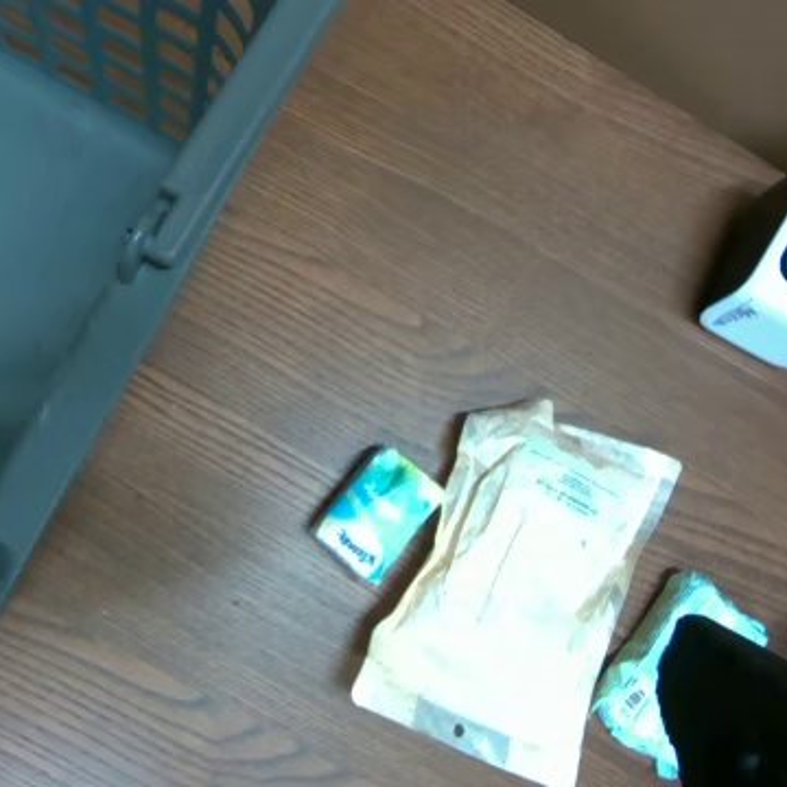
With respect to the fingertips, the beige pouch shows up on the right side of the frame.
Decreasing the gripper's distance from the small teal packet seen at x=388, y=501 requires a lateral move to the right.
